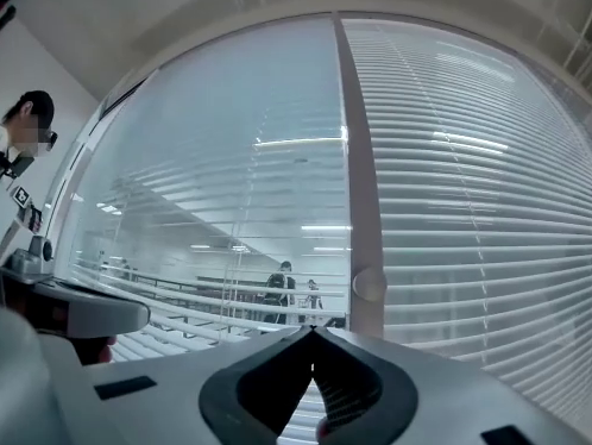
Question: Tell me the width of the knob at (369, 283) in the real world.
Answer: about 3.2 cm

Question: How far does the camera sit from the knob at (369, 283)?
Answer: about 17.4 cm

